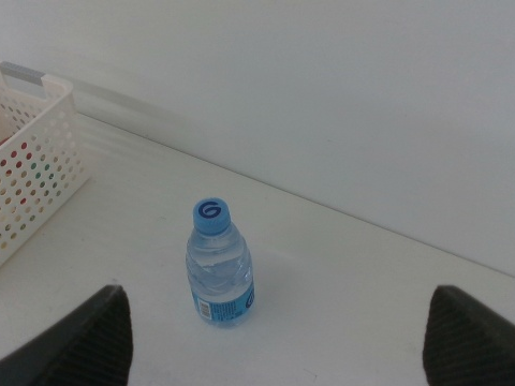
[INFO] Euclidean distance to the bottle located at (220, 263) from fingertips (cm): 33.2
